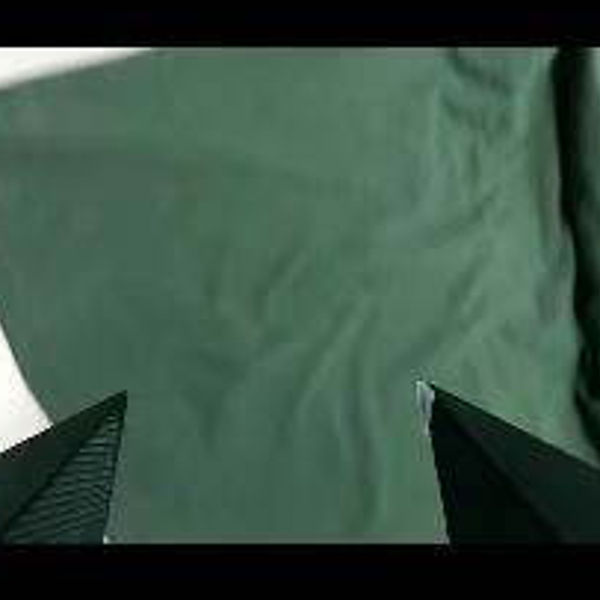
The estimated depth of the spot at (249, 438) from the camera is thirty-nine centimetres.
The additional distance from the camera to the spot at (483, 273), beyond the spot at (320, 255), is nine centimetres.
The depth at the spot at (193, 447) is thirty-seven centimetres.
The range from the camera to the spot at (161, 237) is thirty-six centimetres.
Along the camera's viewing axis, the spot at (302, 90) is forty-one centimetres out.
The depth of the spot at (326, 335) is forty-two centimetres.
Straight-line distance, the spot at (161, 237) to the spot at (249, 438): twelve centimetres.
distance from the spot at (320, 255) to the spot at (326, 335) is roughly five centimetres
